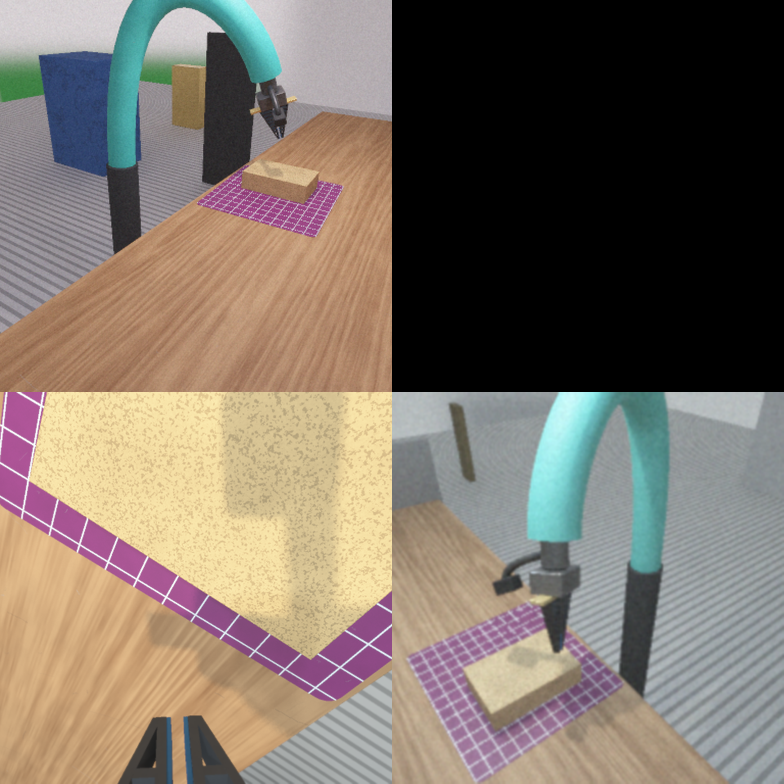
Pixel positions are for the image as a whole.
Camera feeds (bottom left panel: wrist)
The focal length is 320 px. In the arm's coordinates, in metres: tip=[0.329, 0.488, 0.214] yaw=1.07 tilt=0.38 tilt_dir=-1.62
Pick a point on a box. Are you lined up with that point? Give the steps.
Box: at (254, 493)
Going straight down, the gripper lands at: (232, 577)
Gap right in the picture ≈ 0.012 m
Gap up in the picture ≈ 0.063 m
Picture right, in the arm's axes = (cos(yaw), sin(yaw)) = (cos(1.07), sin(1.07)) = (0.480, 0.877)
Picture up, in the arm's axes = (-sin(yaw), cos(yaw)) = (-0.877, 0.480)
Move = gap right · picture right + gap up · picture up = 0.012 · (0.480, 0.877) + 0.063 · (-0.877, 0.480) = (-0.049, 0.041) m
New position = tip + move = (0.329, 0.488) + (-0.049, 0.041) = (0.280, 0.529) m
Distance to move = √((-0.049)² + 0.041²) = 0.064 m
Lined up (within 0.02 m)? 0.064 ≥ 0.02, so no
